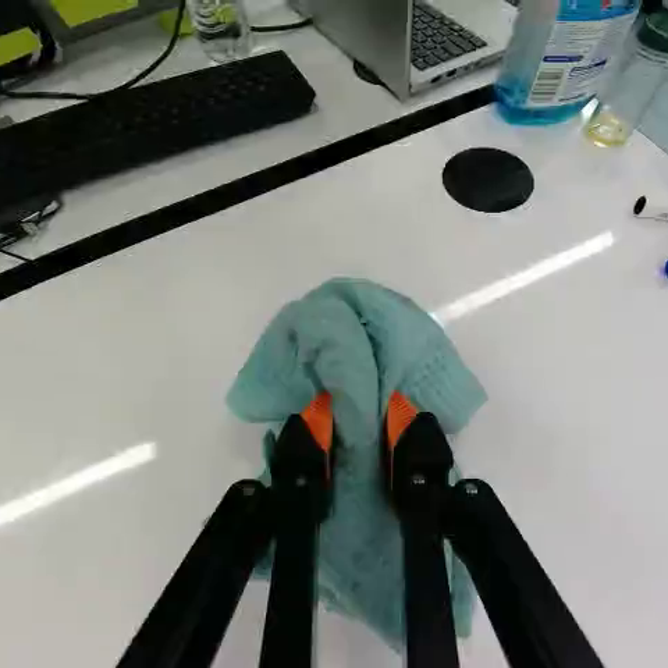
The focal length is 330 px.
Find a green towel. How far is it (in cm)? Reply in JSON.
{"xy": [354, 340], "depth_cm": 14.1}
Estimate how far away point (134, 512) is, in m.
0.23
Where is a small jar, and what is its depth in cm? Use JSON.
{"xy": [664, 41], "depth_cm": 25.6}
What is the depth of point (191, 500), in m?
0.23
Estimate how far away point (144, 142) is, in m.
0.34
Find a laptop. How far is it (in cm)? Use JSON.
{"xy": [444, 42], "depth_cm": 39.7}
